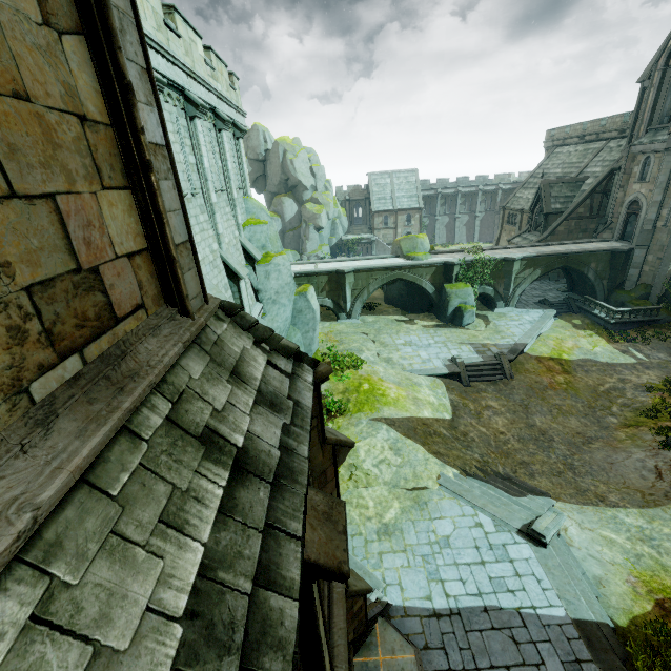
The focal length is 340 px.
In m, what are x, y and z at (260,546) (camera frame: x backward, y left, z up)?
(-2.48, 0.55, -1.55)

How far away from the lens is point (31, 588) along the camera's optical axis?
1454mm

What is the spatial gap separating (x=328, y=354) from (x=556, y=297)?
80.8 feet

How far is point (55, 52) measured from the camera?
7.43ft

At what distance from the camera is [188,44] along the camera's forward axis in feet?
37.0

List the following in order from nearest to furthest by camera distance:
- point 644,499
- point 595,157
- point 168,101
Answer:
point 168,101
point 644,499
point 595,157

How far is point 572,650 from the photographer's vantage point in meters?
9.17

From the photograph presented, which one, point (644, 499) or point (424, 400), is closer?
point (644, 499)

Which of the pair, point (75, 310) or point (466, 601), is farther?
point (466, 601)

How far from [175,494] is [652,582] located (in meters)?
16.0

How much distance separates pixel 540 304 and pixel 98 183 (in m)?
35.7

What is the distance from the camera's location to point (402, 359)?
24174mm

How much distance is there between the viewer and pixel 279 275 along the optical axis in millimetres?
17342

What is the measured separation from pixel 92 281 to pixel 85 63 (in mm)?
1677

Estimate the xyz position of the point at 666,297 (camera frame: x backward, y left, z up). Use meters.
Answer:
(-27.94, -27.45, 3.19)

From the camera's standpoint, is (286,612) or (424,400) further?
(424,400)

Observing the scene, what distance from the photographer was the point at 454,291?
28.7 m

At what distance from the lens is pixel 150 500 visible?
2109 millimetres

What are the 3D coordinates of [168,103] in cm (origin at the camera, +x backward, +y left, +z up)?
(-993, 492, 684)

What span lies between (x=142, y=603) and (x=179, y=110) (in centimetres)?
1286

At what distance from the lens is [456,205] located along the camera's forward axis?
61.6 metres

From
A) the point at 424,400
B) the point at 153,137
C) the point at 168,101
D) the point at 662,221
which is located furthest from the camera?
the point at 662,221

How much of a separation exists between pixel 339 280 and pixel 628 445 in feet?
70.9
